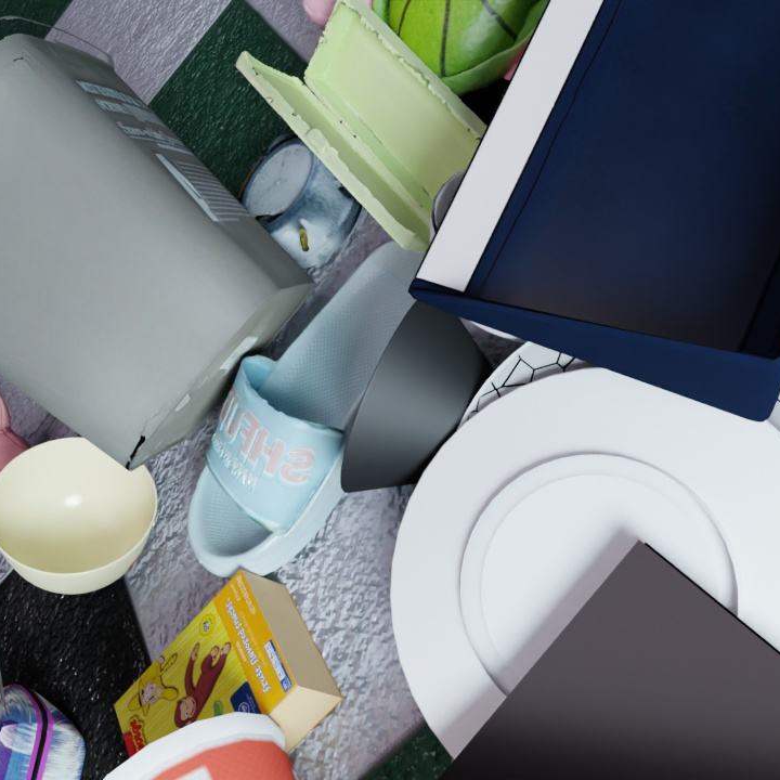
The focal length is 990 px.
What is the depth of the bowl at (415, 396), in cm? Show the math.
Edges: (457, 317), (353, 492)
Real span ~ 11.1 cm
Apparent span = sqrt((457 - 353)**2 + (492 - 317)**2) = 204 px
Distance from the camera = focal length * real span / apparent span = 990 * 11.1 / 204 = 53.9 cm
